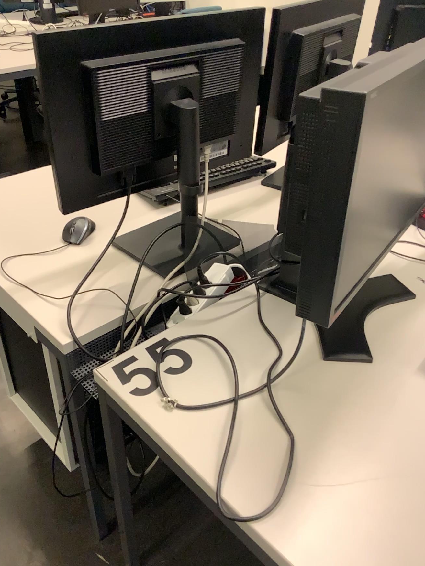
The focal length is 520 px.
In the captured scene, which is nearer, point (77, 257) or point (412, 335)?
point (412, 335)

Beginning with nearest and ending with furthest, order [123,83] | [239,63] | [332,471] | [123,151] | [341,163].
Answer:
[341,163]
[332,471]
[123,83]
[123,151]
[239,63]

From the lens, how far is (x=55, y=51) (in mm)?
918

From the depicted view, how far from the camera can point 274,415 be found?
2.86 ft

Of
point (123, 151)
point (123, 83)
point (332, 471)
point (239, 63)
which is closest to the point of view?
point (332, 471)

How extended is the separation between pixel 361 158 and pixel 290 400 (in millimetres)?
915

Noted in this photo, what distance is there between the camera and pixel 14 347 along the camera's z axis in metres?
1.44

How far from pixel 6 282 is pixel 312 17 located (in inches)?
42.4

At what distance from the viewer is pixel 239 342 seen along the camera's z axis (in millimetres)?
1019

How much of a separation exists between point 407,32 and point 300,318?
1475 millimetres

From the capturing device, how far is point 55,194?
1126mm

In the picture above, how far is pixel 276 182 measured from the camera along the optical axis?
1.63m

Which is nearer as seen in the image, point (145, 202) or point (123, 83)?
point (123, 83)

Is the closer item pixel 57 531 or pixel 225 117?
pixel 225 117

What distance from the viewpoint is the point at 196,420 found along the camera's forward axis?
86cm

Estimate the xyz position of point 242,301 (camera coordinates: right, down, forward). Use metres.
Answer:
(0.07, 0.04, 1.13)

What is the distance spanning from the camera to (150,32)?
1.03 meters

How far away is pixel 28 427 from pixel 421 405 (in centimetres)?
128

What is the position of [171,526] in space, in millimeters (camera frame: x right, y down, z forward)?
(-115, 690, 1462)

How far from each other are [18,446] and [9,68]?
2054 mm

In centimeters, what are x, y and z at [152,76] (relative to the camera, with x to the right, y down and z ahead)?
(-12, -42, 105)

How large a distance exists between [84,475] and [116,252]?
0.58 m

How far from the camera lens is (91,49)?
3.13 ft
